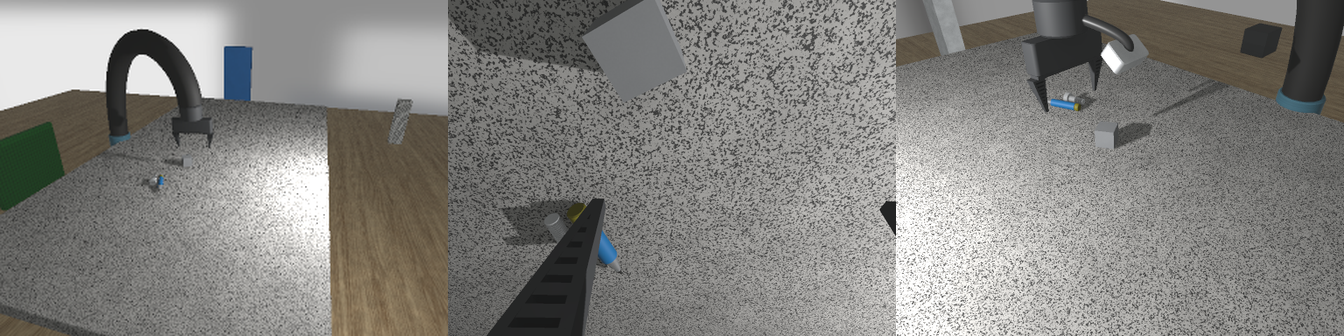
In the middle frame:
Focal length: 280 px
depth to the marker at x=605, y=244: 23.0 cm
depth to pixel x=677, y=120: 17.4 cm
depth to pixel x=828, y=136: 18.7 cm
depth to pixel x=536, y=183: 20.0 cm
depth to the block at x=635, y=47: 11.6 cm
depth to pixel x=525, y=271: 26.9 cm
